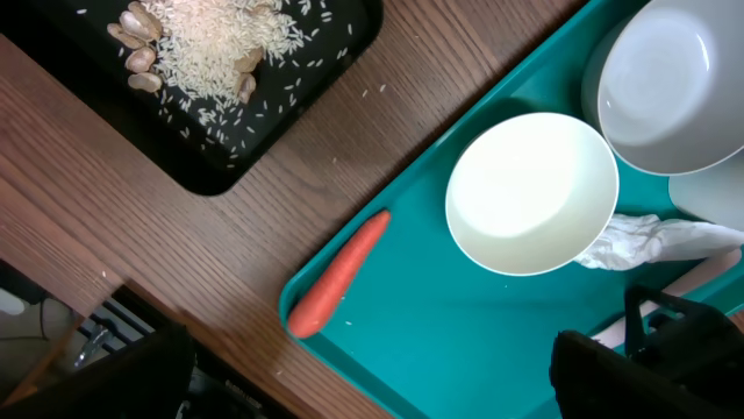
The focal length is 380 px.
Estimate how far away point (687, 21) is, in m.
0.26
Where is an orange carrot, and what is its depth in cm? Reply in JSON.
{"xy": [314, 310], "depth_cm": 31.5}
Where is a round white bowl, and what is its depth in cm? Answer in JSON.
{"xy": [667, 104], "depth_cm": 28.0}
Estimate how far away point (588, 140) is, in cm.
25.2
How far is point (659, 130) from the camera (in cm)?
28.6
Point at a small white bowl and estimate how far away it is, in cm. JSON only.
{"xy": [533, 186], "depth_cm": 30.0}
